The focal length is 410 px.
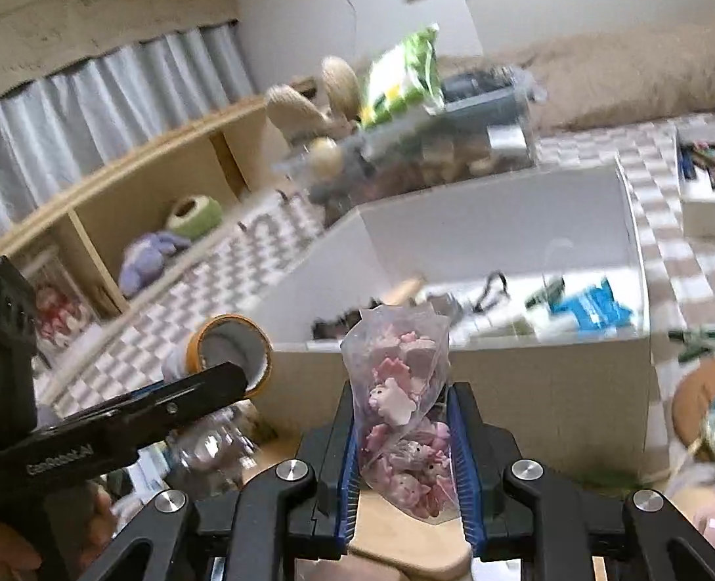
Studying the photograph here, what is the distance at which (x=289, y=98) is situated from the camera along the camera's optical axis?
0.52 metres

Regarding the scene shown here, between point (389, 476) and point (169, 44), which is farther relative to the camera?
point (169, 44)

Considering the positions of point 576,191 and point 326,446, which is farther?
point 576,191

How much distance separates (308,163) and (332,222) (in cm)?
10.3

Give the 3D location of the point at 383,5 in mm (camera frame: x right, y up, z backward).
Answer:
(57, 944, -1103)

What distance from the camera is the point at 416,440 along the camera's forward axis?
9.5 centimetres

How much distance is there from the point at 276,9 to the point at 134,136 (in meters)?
0.72

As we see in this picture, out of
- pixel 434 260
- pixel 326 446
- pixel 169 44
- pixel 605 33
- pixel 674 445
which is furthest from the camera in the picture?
pixel 169 44

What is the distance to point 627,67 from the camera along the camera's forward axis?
26.50 inches

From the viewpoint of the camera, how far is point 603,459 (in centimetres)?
18.2

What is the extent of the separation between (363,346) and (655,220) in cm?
47.5

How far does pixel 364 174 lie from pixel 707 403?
47.8cm

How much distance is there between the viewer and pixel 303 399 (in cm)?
28.6

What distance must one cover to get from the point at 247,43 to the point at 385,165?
1.30 meters

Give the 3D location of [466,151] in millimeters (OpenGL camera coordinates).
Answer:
(138, 181, -489)

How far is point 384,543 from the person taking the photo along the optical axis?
210 millimetres

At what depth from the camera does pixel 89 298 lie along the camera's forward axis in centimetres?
75.8

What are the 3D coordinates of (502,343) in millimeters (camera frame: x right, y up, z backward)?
(66, -24, -175)

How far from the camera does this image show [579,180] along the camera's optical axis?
1.116 ft

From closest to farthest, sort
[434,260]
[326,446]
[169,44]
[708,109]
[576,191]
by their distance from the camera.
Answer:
[326,446], [576,191], [434,260], [708,109], [169,44]

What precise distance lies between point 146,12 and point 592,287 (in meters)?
1.50

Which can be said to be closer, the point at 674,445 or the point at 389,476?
the point at 389,476

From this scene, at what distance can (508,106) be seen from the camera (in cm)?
44.8
